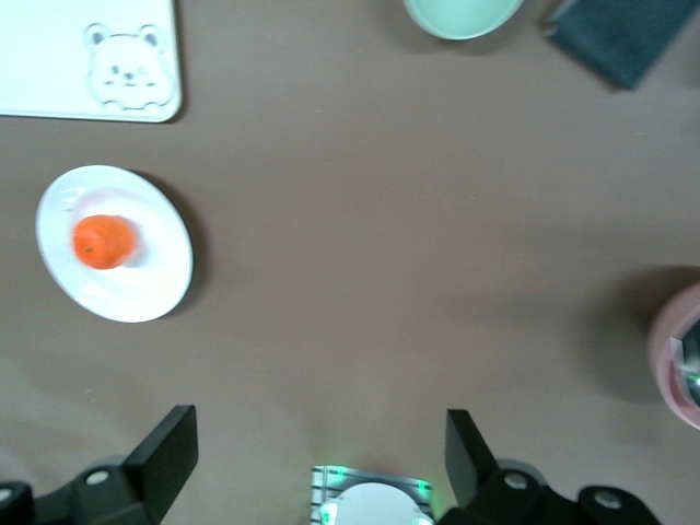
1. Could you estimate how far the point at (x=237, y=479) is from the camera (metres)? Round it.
0.74
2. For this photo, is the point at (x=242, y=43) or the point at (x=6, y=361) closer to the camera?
point at (x=242, y=43)
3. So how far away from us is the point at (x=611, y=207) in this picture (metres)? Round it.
0.50
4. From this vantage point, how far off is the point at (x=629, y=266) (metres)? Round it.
0.52
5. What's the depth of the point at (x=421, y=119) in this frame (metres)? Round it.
0.50
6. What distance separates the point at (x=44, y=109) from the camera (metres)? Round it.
0.56
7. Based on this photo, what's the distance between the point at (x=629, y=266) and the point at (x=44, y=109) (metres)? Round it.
0.79
